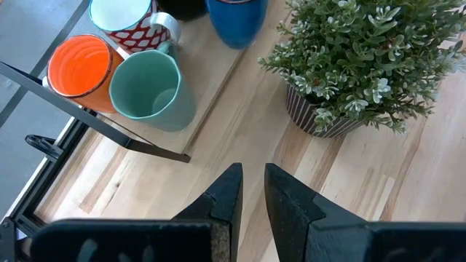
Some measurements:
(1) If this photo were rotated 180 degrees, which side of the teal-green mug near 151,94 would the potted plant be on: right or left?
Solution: left
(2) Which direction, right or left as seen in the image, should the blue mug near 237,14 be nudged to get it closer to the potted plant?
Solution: right
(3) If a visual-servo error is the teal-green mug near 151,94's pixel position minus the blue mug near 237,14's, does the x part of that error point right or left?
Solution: left
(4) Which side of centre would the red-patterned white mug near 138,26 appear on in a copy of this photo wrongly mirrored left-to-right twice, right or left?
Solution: left
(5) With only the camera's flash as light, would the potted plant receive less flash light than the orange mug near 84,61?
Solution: no
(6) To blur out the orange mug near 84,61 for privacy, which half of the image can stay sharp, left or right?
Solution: right
